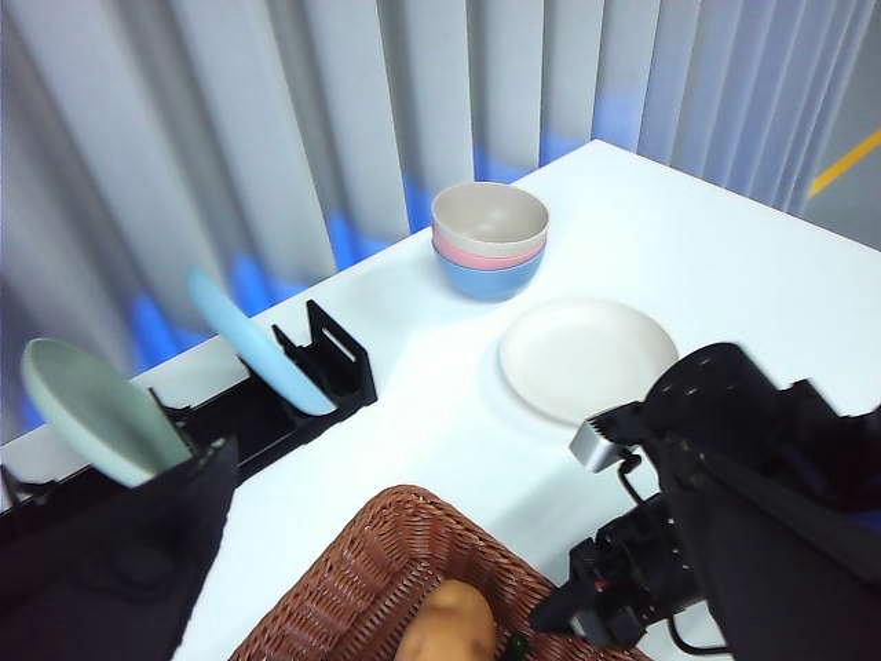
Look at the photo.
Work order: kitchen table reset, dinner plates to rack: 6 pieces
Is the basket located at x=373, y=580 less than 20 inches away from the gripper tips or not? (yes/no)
yes
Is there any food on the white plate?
No, it's empty
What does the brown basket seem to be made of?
Woven wicker or rattan
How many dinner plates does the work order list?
The work order lists 6 dinner plates.
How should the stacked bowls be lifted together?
Support the bottom bowl, keeping them level
